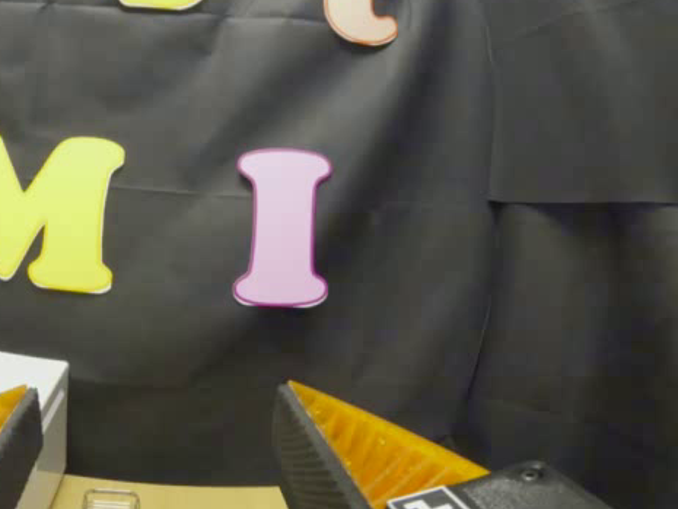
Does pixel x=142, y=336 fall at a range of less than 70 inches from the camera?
Yes.

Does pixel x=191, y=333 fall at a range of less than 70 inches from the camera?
Yes.

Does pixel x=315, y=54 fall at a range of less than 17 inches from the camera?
No.

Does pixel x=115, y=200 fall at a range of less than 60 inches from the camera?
Yes.

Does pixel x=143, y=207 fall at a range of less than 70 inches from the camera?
Yes.

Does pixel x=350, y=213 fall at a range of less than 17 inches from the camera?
No.

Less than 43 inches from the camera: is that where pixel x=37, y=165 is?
Yes.

